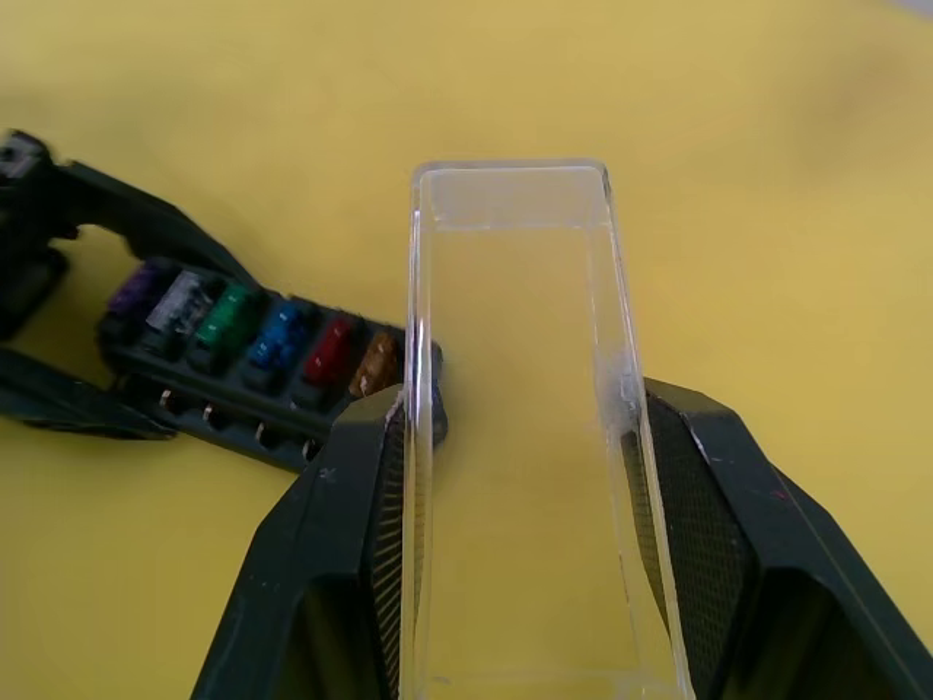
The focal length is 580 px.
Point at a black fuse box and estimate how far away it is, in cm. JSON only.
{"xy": [244, 394], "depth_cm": 16.2}
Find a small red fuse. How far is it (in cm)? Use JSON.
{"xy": [325, 365], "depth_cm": 15.9}
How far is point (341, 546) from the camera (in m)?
0.061
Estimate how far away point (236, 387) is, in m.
0.163
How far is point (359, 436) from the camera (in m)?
0.075
